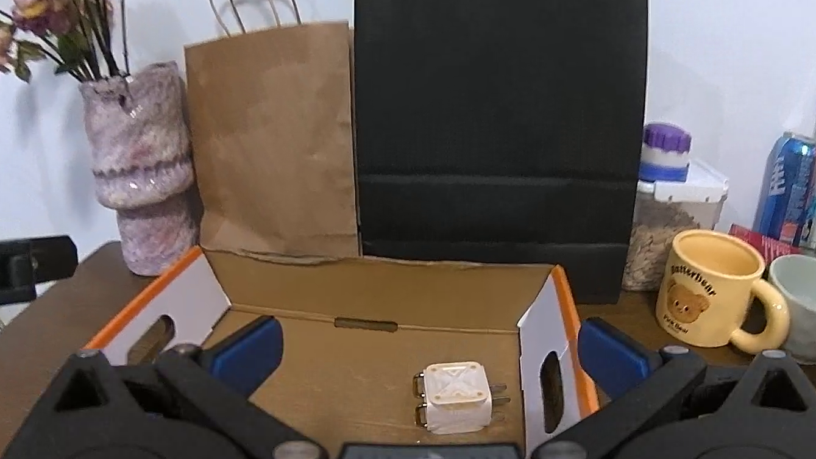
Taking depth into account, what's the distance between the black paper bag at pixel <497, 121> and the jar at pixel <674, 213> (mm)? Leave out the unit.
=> 195
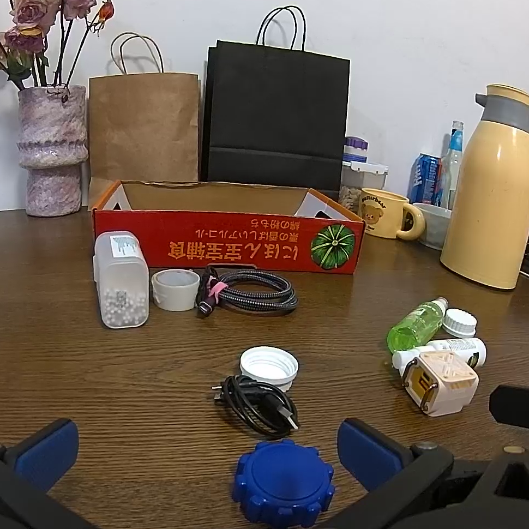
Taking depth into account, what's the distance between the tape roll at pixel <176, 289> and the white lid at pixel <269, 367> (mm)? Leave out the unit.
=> 131
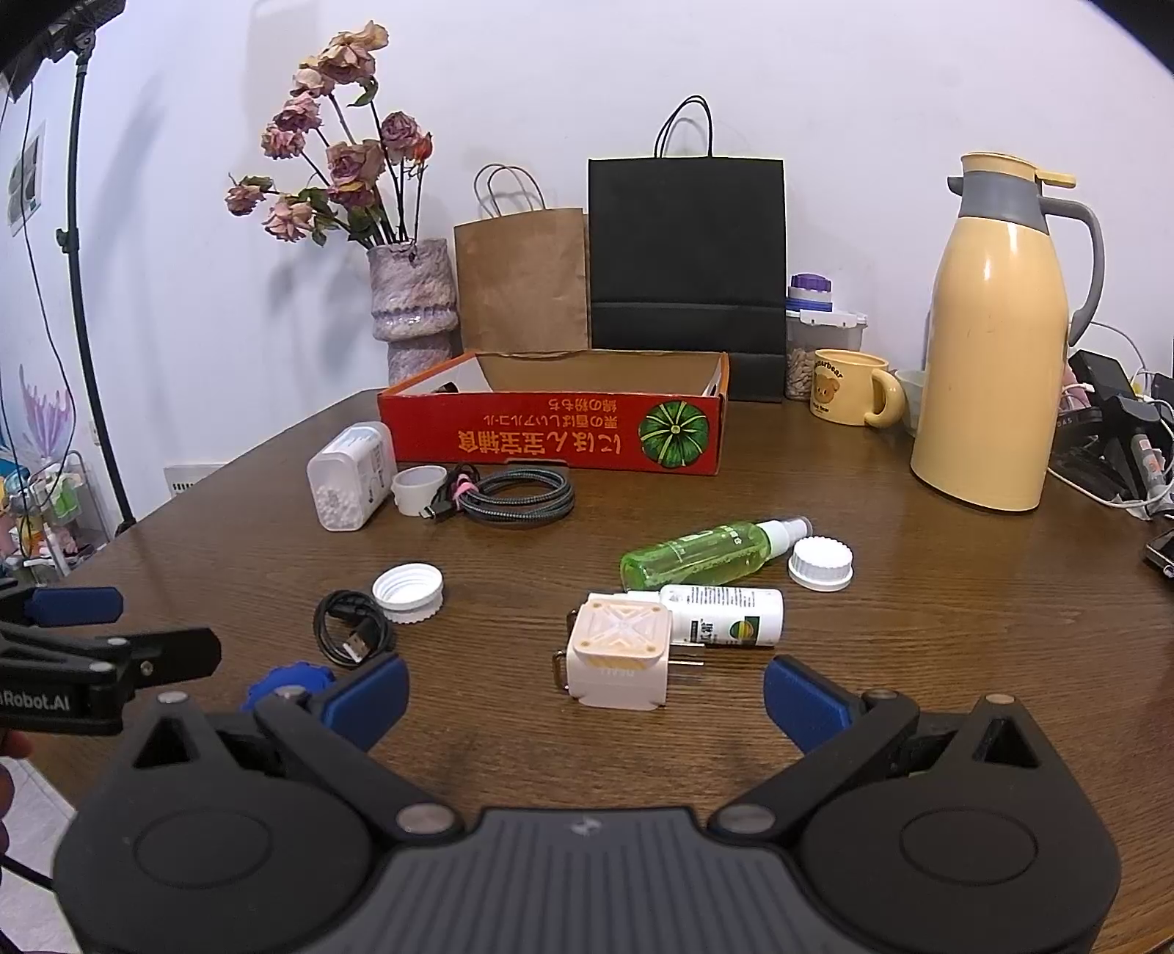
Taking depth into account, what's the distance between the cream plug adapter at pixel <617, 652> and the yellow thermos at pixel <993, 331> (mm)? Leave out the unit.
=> 388
